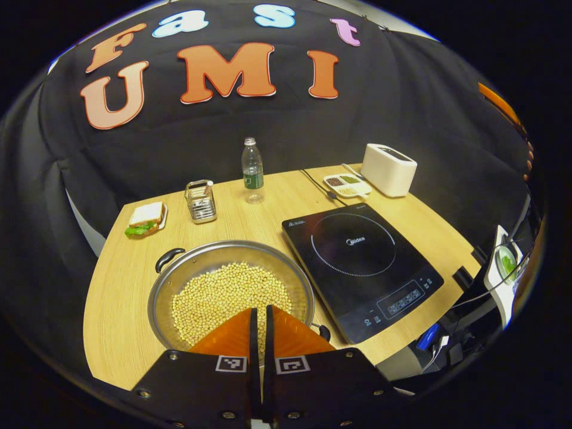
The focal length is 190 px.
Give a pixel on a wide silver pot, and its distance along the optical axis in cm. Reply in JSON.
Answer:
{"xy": [186, 268], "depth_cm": 30.6}

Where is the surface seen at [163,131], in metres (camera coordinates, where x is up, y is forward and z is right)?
(0.369, 0.543, -0.451)

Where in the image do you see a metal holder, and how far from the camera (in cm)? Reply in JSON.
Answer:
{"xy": [200, 201], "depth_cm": 48.4}

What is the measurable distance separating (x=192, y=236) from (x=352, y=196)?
51.9 cm

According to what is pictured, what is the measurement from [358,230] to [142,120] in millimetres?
823

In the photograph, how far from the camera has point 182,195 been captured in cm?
62.9

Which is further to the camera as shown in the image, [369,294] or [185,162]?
[185,162]

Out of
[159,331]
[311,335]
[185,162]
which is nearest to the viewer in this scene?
[311,335]

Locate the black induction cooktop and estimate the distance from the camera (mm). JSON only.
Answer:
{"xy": [362, 268], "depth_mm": 330}

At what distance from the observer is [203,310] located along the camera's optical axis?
27.3cm

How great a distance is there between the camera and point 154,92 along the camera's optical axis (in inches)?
16.58

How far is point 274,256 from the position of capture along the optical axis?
0.330 meters

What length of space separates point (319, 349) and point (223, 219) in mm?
500

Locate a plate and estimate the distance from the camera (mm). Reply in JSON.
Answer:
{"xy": [164, 219], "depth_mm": 489}

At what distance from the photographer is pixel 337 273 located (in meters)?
0.324

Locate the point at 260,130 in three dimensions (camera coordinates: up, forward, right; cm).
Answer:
(38.6, 69.3, -9.4)

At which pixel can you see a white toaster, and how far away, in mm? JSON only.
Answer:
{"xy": [389, 170], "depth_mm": 583}

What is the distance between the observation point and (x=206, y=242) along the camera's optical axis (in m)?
0.450

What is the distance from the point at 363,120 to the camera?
0.789 meters

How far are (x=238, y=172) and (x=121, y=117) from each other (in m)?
0.581

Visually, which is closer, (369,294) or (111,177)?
(369,294)

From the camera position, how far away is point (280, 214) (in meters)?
0.548

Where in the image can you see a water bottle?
(252, 171)
